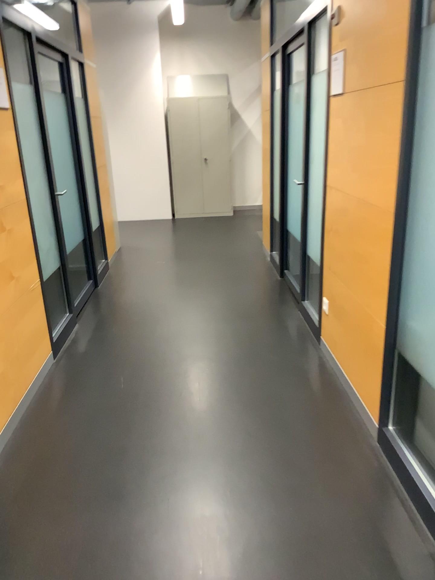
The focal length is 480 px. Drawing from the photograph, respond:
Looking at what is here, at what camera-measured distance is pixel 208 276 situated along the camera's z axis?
4.81 m

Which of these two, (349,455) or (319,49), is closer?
(349,455)

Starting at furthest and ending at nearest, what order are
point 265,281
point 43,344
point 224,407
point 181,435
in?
point 265,281
point 43,344
point 224,407
point 181,435

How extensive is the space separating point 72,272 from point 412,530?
3059mm

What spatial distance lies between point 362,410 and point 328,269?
90 cm

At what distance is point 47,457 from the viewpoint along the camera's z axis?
2.24m

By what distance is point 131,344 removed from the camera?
3.41 m

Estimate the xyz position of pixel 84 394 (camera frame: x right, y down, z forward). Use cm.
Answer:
(-77, 64, 277)

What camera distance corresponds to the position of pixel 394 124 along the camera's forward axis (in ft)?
6.31

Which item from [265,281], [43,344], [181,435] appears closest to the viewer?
[181,435]

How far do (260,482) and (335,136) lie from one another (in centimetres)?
183

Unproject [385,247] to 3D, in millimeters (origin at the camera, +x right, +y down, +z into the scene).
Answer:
(724, -157, 2059)

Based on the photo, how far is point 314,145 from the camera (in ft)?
10.8

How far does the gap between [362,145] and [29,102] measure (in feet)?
6.58

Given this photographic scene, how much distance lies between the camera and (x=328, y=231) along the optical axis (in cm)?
292

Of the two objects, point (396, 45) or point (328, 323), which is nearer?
point (396, 45)

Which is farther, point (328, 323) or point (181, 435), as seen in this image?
point (328, 323)

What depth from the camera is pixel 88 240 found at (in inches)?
177

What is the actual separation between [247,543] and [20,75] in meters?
2.65

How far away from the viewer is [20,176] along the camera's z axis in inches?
107

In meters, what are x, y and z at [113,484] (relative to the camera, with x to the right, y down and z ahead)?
(-0.44, 0.86, 2.05)

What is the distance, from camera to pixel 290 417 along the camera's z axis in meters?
2.50

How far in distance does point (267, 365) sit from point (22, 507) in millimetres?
1612
